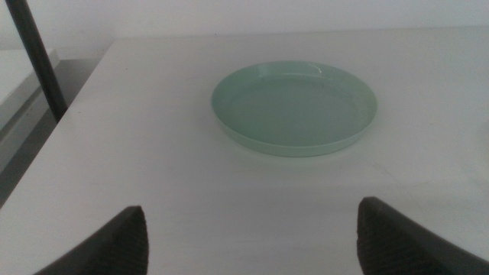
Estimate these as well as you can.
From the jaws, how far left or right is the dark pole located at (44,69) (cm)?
Left 23 centimetres.
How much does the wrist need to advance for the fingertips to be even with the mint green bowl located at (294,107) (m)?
~0.30 metres.
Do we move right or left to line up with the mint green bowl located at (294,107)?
Right.
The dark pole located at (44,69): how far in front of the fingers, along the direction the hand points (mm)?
~292 millimetres.
